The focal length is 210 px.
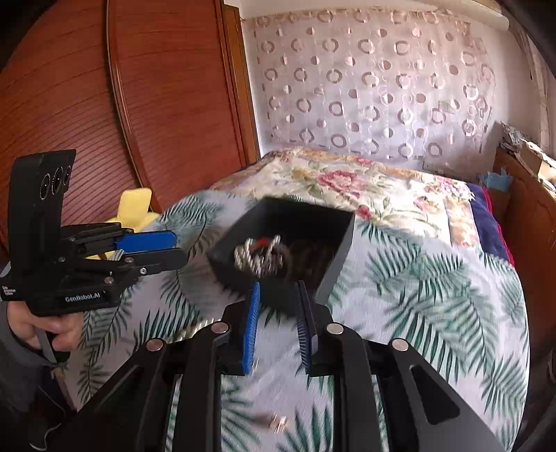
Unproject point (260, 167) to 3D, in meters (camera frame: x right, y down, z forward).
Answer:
(-0.100, -0.400, 1.229)

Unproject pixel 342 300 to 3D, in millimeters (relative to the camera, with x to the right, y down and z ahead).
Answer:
(71, 72, 217)

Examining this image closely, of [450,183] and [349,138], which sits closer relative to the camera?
[450,183]

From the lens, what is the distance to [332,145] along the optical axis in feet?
6.364

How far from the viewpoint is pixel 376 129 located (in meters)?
1.626

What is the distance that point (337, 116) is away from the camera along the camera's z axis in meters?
1.729

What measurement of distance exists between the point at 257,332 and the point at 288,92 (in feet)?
7.192

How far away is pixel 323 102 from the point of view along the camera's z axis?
5.590 ft

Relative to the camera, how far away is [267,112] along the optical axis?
202.4cm

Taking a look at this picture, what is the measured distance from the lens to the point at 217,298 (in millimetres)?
242

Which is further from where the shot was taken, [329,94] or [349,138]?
[349,138]

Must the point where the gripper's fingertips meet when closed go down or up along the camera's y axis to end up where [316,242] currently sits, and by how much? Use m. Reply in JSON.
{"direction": "up", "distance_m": 0.026}

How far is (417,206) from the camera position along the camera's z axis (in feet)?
2.660

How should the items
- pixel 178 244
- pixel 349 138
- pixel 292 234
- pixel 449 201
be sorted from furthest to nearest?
pixel 349 138 → pixel 449 201 → pixel 178 244 → pixel 292 234

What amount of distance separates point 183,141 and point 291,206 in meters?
0.922

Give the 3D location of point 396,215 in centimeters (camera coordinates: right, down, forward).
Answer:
(48.8, -7.7, 77.6)

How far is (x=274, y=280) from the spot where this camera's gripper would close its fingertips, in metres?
0.052

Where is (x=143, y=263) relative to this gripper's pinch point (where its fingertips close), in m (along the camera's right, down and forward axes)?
(-0.103, -0.015, 0.011)

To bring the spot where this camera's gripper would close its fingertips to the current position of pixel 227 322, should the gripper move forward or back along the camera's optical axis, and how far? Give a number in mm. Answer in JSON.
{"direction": "back", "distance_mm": 48}

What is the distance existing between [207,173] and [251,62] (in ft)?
5.159

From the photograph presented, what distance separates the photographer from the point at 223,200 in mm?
435

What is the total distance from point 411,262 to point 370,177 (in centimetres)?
97.3

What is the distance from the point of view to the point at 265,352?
0.183m

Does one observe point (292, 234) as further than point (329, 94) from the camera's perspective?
No

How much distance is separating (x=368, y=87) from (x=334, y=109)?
405 mm

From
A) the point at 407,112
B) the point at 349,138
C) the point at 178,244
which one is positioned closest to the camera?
the point at 178,244

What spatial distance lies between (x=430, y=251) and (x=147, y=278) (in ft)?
1.369
